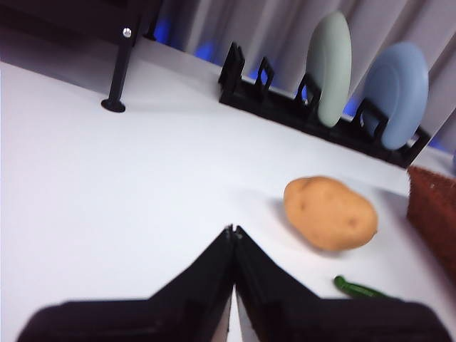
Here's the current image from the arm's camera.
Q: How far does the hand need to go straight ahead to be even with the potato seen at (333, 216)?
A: Roughly 5.7 in.
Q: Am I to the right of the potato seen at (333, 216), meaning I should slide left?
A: No
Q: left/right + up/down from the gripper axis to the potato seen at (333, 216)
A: Right 3.5 in, down 2.7 in.
